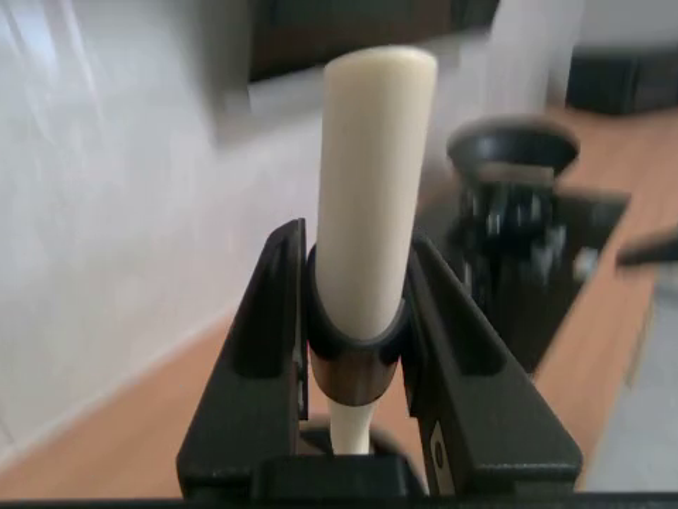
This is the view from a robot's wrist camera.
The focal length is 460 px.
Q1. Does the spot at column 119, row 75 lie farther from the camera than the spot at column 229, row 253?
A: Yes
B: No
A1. B

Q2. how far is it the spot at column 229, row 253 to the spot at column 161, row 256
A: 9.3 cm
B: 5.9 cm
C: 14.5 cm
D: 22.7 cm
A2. C

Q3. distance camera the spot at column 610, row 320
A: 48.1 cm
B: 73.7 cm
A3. B

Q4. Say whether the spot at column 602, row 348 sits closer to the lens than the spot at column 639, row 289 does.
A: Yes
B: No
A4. A

